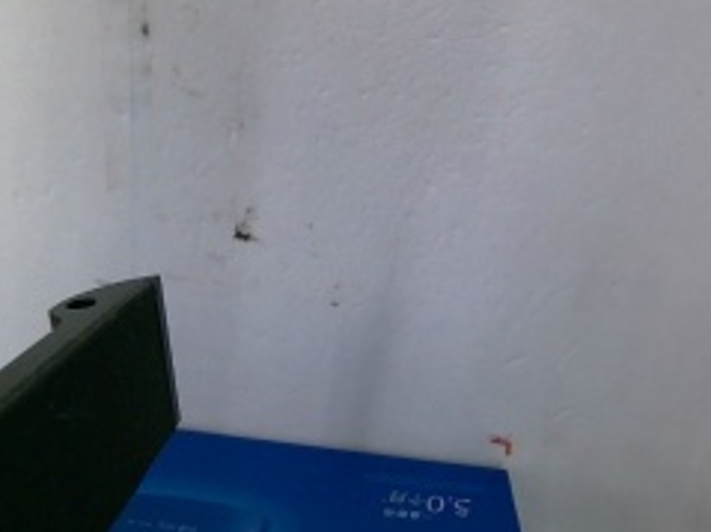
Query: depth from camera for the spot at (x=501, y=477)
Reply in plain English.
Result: From the viewpoint of this photo, the spot at (x=501, y=477) is 0.260 m away.
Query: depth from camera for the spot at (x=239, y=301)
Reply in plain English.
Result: From the viewpoint of this photo, the spot at (x=239, y=301) is 0.253 m away.
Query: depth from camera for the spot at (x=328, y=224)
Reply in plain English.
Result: From the viewpoint of this photo, the spot at (x=328, y=224) is 0.241 m away.
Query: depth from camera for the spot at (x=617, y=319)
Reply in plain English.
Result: From the viewpoint of this photo, the spot at (x=617, y=319) is 0.245 m away.
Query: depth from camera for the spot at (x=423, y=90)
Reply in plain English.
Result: From the viewpoint of this photo, the spot at (x=423, y=90) is 0.225 m away.
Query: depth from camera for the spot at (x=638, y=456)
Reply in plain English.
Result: From the viewpoint of this photo, the spot at (x=638, y=456) is 0.263 m away.
